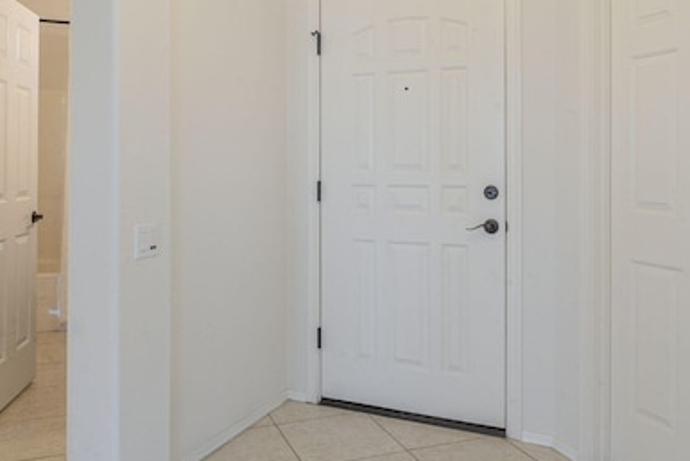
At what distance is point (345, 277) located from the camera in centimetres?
299

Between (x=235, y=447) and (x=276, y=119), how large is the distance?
156 centimetres

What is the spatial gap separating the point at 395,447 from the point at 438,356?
473mm

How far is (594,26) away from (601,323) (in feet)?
3.92

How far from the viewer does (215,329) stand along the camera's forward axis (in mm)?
2552

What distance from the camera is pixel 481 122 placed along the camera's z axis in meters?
2.65

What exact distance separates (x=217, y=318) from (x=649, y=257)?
69.4 inches

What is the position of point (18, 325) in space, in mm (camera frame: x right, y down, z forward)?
(-1744, 501, 3063)

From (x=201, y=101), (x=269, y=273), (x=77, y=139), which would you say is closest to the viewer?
(x=77, y=139)

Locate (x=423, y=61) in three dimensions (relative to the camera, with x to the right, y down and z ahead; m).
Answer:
(0.38, -0.81, 2.73)

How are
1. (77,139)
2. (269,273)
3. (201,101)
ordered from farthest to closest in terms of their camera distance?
(269,273) > (201,101) > (77,139)

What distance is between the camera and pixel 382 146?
112 inches

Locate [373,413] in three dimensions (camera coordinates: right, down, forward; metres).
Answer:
(0.14, 0.90, 2.97)

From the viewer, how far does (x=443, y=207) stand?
109 inches

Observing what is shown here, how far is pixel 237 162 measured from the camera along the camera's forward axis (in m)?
2.64

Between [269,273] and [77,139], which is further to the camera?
[269,273]

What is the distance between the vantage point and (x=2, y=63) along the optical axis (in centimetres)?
270

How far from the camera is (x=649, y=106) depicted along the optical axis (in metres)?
2.17

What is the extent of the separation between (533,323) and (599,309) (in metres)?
0.32

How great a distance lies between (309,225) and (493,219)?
0.93 metres

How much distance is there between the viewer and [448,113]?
2711 mm

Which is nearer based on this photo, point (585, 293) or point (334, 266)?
point (585, 293)

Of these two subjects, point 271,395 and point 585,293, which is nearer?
point 585,293
